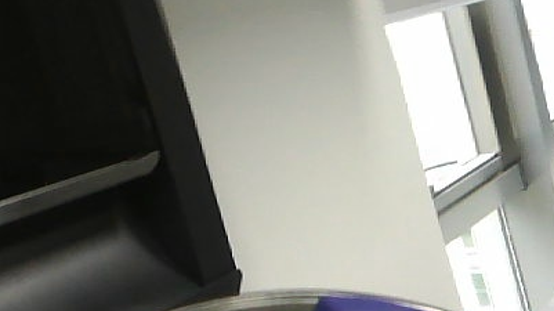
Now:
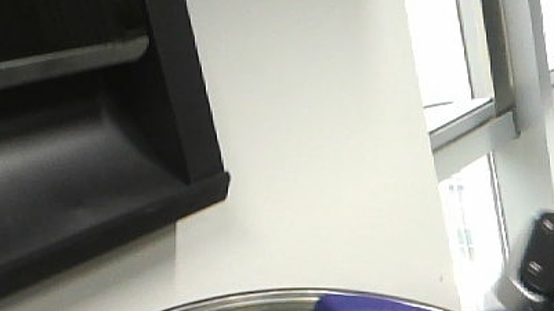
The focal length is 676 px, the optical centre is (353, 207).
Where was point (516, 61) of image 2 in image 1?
[518, 115]
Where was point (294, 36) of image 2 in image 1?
[298, 127]
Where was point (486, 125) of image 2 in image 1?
[494, 179]
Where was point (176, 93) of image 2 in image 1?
[187, 202]
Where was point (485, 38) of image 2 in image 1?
[486, 94]
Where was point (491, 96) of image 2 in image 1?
[496, 150]
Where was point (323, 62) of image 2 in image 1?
[327, 149]
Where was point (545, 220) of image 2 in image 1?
moved
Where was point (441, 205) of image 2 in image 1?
[453, 273]
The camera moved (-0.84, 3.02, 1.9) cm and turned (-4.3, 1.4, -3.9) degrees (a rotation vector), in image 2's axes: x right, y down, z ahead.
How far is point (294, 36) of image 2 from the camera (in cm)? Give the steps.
Same point in image 1: (298, 127)
Lens distortion: small
Corrected for the turn = (298, 127) rotated by (4.3, -1.4, 3.9) degrees = (288, 71)
Shift in y = 71 − 36 = 35 px
Pixels from centre = 71 − 207 = -136 px
Depth = (focal length × move down − pixels from centre × move ahead) / shift = (676 × 3.02 − (-136) × 1.9) / 35 = (2041.52 − (-258.4)) / 35 = 2299.92 / 35 = 65.7 cm
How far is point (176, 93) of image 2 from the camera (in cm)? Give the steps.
Same point in image 1: (187, 202)
Lens distortion: small
Corrected for the turn = (187, 202) rotated by (4.3, -1.4, 3.9) degrees = (171, 139)
Shift in y = 139 − 93 = 46 px
Pixels from centre = 139 − 207 = -68 px
Depth = (focal length × move down − pixels from centre × move ahead) / shift = (676 × 3.02 − (-68) × 1.9) / 46 = (2041.52 − (-129.2)) / 46 = 2170.72 / 46 = 47.2 cm
